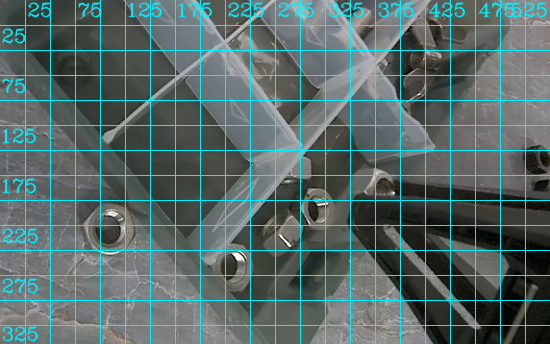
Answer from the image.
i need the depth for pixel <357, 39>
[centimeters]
About 25.5 cm
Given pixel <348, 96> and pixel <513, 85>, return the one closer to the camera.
Pixel <348, 96>
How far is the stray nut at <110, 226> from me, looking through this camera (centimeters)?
About 22.3 cm
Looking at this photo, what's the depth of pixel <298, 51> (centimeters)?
About 29.1 cm
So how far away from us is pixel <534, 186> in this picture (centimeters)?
About 42.6 cm
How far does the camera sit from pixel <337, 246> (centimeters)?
About 25.5 cm
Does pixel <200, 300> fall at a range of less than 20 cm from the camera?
No
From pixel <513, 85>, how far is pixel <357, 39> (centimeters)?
About 24.7 cm
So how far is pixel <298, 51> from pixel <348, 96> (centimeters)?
About 6.2 cm
